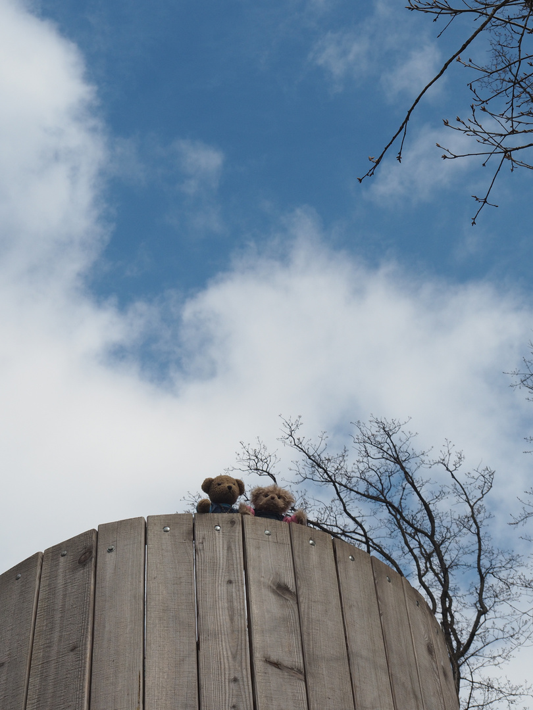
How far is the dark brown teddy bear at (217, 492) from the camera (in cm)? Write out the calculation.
Opposite edges: (202, 489), (244, 490)
True span: about 28.0 cm
Span in the image = sqrt((244 - 202)^2 + (490 - 489)^2) = 42 px
Focal length: about 800 px
Depth = focal length * true span / span in the image = 800 * 28.0 / 42 = 533.3 cm
